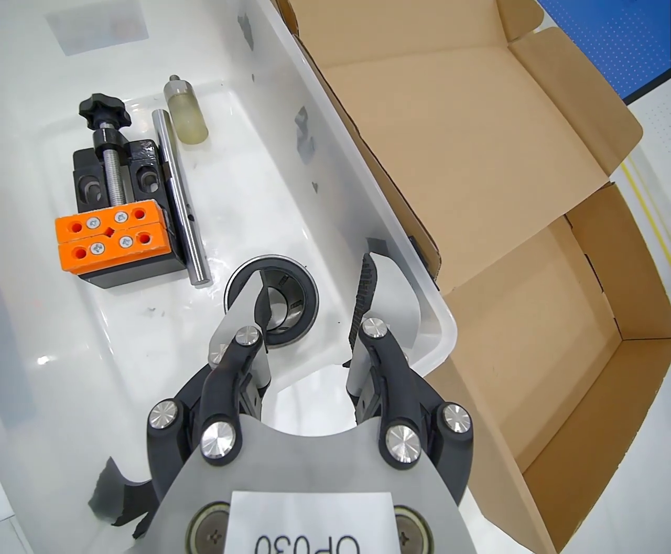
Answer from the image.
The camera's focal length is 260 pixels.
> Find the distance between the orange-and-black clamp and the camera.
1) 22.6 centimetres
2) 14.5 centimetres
2
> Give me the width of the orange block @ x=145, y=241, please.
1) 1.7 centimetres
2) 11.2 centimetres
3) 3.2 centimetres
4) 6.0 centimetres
1
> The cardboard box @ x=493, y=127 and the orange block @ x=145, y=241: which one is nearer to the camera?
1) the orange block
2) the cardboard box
1
